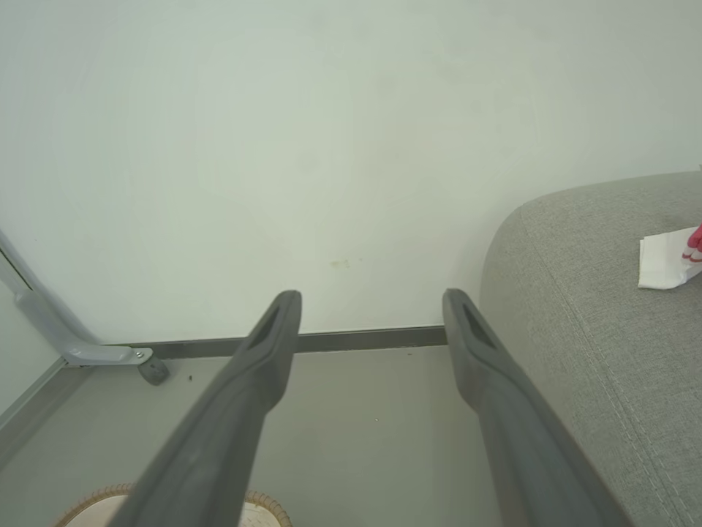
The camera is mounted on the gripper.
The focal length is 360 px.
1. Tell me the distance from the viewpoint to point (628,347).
About 22.1 cm
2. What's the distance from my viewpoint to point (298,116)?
About 51.9 cm
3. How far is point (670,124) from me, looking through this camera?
About 43.1 cm
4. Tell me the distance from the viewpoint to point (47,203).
About 67.2 cm
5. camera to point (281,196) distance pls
About 58.9 cm
